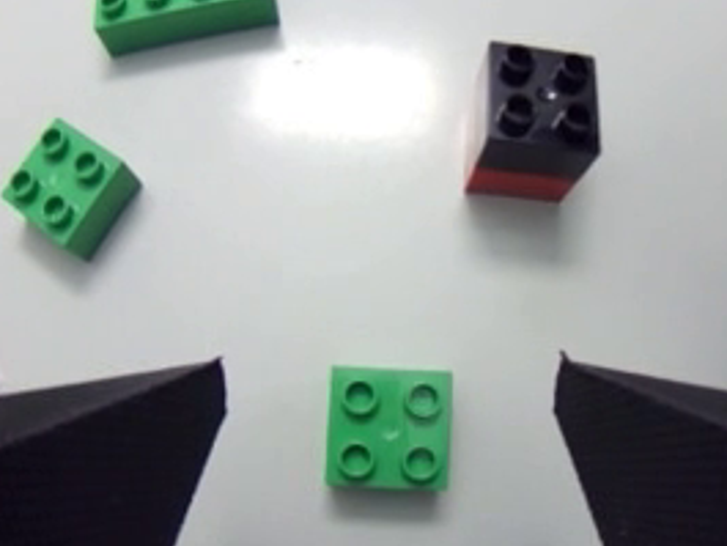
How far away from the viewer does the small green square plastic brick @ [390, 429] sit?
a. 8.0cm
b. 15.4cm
b.
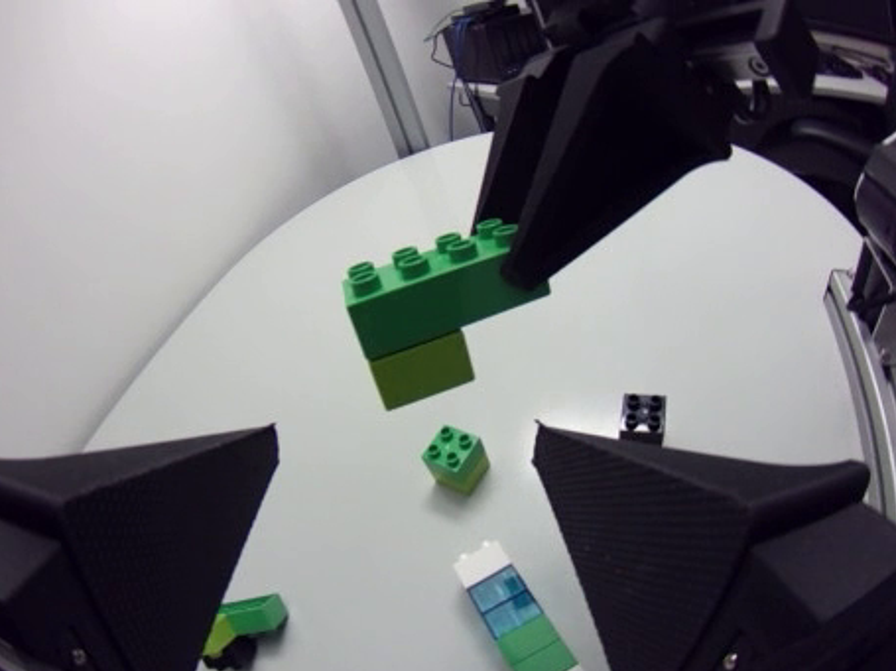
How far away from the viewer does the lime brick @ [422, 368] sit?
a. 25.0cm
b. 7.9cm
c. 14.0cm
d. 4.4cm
c.
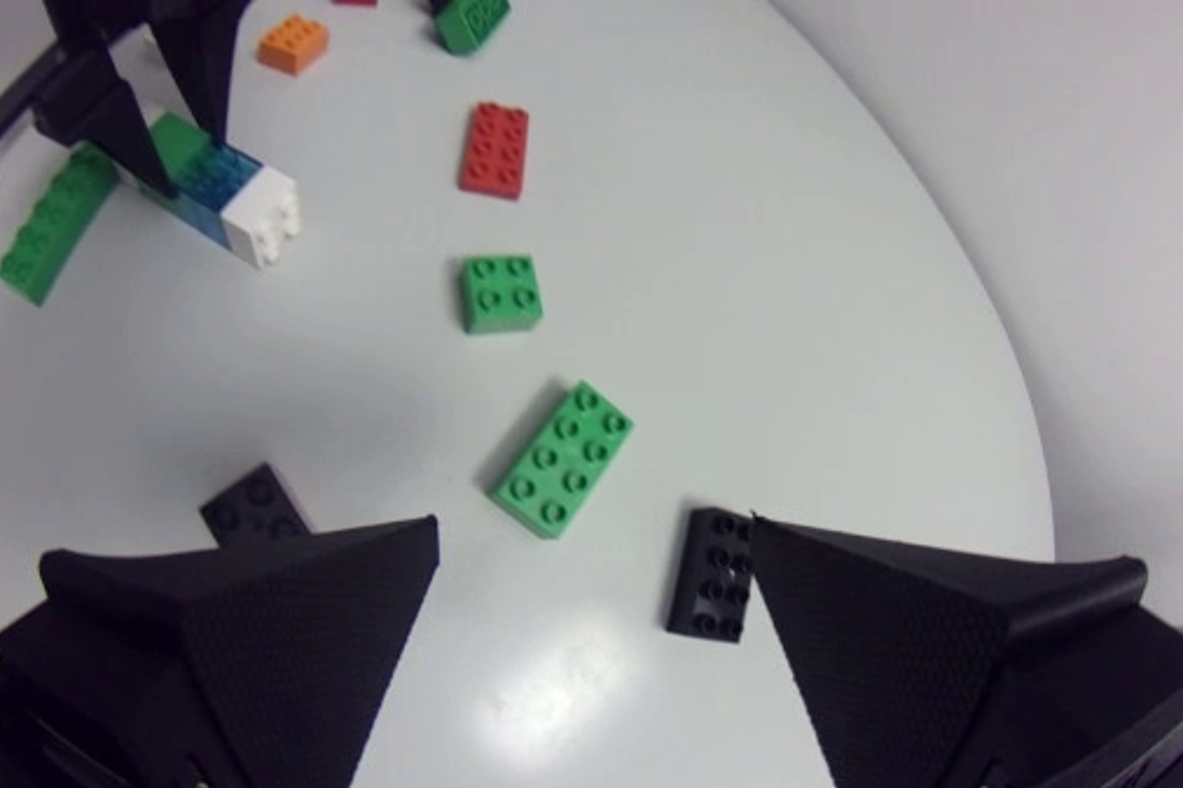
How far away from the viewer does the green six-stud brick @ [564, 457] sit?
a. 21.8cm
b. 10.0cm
a.
